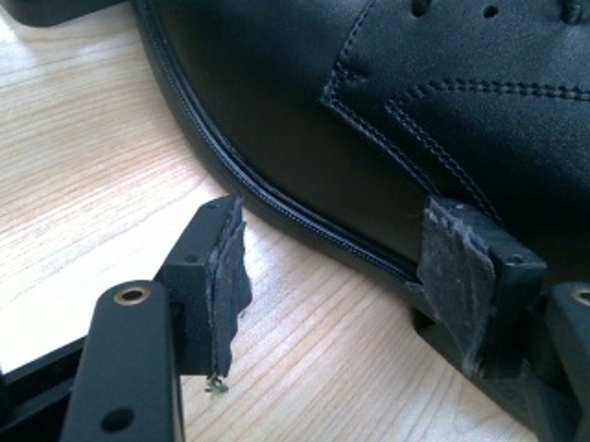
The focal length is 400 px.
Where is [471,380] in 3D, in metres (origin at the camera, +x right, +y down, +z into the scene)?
(0.065, 0.059, 0.146)

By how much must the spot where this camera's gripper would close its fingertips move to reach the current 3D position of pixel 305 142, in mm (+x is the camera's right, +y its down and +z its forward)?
(-6, -27, 15)

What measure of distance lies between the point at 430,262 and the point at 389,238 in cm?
2.2

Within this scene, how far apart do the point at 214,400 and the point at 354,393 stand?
47 millimetres

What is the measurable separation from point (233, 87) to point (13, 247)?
89 mm

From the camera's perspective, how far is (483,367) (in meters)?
0.078

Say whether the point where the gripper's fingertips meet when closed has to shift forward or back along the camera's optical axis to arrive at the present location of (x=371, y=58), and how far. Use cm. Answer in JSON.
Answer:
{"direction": "back", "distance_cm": 1.9}

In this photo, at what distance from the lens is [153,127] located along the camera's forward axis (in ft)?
0.528

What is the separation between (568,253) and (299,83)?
7.5cm

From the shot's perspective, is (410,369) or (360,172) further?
(410,369)

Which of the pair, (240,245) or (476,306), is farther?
(240,245)

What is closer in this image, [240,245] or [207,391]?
[240,245]

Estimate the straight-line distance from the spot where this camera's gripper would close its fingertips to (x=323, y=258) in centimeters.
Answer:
4.4

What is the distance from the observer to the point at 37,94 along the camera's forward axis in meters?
0.155

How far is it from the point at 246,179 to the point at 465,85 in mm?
83

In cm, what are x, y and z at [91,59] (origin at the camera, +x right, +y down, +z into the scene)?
(-8.6, -6.8, 16.8)

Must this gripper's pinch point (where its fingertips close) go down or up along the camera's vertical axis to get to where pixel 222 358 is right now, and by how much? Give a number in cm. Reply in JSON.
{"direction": "down", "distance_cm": 2.7}

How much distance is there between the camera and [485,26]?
0.083 meters

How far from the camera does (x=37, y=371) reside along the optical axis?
64 millimetres

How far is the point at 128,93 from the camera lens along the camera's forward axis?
0.165 metres

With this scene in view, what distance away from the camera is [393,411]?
0.136 meters

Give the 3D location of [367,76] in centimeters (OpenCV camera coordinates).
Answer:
(1.7, -3.4, 9.3)

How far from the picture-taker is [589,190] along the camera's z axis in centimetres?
7.5

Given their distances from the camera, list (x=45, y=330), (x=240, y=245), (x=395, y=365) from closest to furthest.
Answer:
(x=240, y=245) < (x=45, y=330) < (x=395, y=365)

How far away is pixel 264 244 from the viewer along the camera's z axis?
0.151 m

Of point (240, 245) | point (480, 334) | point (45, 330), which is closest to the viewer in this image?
point (480, 334)

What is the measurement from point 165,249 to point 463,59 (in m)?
0.109
